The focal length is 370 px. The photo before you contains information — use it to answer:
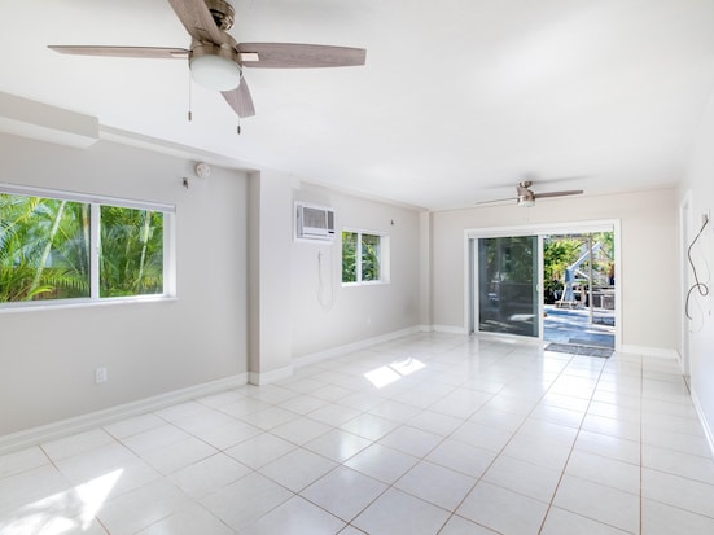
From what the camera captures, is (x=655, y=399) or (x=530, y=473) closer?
(x=530, y=473)

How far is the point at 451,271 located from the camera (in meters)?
7.21

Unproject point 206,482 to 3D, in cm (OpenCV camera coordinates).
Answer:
(-95, 137, 234)

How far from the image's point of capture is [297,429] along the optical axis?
307cm

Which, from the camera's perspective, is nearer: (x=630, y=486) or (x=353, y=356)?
(x=630, y=486)

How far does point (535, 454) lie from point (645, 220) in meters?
4.49

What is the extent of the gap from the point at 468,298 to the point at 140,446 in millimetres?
5729

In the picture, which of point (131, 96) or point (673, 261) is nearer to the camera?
point (131, 96)

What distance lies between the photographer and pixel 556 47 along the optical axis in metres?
1.88

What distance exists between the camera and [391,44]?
1.87m

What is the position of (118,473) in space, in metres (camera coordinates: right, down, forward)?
(-1.57, 1.36, 2.44)

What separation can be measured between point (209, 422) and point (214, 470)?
831 mm

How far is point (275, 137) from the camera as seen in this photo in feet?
10.7

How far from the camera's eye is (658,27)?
1733 mm

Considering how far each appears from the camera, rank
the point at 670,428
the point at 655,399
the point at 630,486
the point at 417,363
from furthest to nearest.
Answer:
the point at 417,363 > the point at 655,399 > the point at 670,428 > the point at 630,486

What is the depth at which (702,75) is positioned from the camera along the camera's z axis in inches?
85.8

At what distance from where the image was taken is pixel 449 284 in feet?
23.7

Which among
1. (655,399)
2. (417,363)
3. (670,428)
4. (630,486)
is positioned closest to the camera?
(630,486)

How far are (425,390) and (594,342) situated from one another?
427cm

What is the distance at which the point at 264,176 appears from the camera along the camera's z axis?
168 inches

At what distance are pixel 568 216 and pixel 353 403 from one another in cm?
473

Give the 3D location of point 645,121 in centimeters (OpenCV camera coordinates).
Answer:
(228, -115, 287)

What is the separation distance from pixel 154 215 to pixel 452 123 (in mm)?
2946
